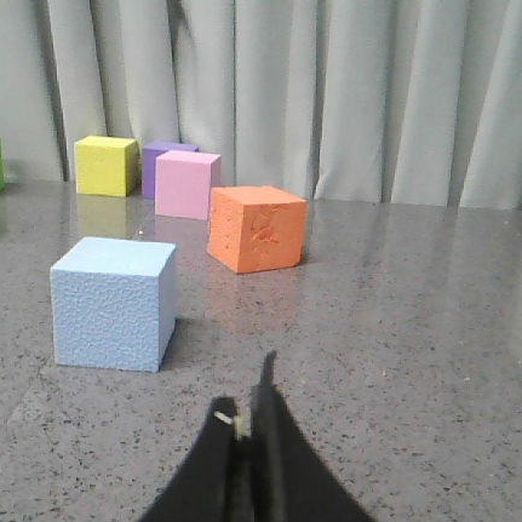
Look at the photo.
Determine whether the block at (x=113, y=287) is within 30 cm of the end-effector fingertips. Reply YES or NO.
YES
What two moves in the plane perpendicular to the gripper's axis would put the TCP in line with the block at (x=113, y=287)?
left by 7.3 cm, down by 4.9 cm
